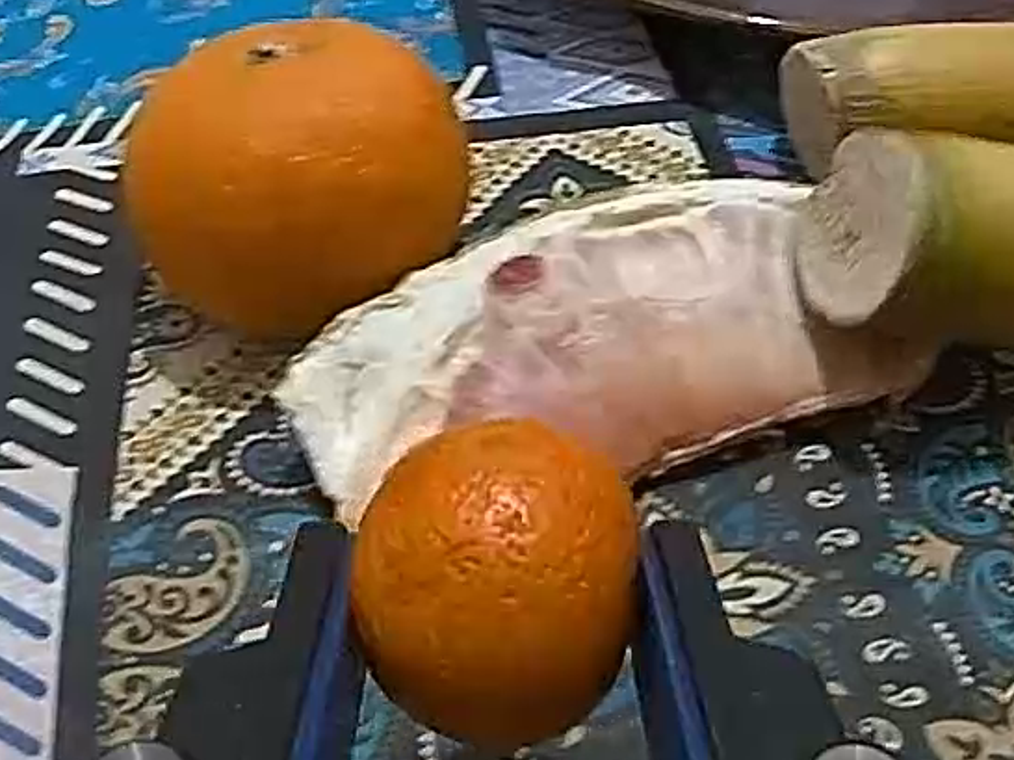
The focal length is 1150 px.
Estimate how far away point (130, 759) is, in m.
0.077
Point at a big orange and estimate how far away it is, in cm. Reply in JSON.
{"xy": [298, 164], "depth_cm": 18.3}
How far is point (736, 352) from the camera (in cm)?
18.3
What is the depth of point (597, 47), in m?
0.269
